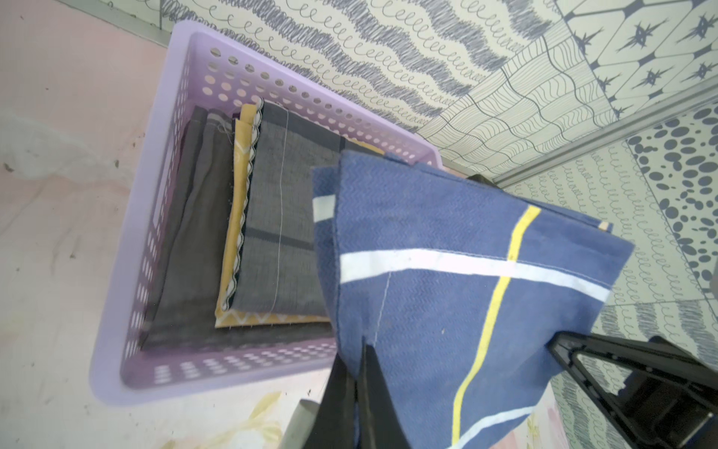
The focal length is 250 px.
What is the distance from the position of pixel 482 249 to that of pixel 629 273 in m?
0.64

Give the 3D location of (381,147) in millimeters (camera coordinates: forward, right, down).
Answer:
(343, 36, -91)

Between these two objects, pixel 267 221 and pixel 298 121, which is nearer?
pixel 267 221

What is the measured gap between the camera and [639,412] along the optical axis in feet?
0.56

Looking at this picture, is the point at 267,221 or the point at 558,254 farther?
the point at 267,221

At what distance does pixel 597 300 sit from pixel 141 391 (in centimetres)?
28.4

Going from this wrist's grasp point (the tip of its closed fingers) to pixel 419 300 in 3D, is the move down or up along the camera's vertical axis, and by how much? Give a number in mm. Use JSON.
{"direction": "up", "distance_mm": 20}

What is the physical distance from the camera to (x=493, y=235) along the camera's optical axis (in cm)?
12.1

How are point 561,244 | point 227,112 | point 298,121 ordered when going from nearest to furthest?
point 561,244 < point 298,121 < point 227,112

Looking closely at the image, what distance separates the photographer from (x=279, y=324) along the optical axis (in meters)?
0.22

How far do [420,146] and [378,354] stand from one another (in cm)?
31.3

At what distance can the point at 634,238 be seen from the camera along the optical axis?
19.95 inches

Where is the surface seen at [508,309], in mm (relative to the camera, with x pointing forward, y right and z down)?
(138, 84, 46)

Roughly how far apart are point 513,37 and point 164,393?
482mm

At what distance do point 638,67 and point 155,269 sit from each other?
0.69 m

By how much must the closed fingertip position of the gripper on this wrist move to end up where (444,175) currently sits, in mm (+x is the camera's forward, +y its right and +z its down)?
(7, 36, -67)

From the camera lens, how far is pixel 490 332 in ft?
0.43

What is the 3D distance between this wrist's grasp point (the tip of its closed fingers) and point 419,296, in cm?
3.4

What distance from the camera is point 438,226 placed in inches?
4.10

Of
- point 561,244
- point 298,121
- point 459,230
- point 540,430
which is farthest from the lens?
point 540,430

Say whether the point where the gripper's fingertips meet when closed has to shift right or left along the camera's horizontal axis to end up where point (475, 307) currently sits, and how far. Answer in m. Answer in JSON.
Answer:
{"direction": "right", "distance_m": 0.058}

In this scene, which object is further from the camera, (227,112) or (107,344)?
(227,112)

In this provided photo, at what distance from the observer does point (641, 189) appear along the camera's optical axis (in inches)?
19.92

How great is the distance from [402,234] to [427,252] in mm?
15

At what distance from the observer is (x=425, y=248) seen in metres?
0.10

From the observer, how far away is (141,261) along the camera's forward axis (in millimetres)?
144

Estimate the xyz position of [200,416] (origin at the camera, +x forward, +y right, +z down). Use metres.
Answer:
(0.198, -0.121, 0.146)
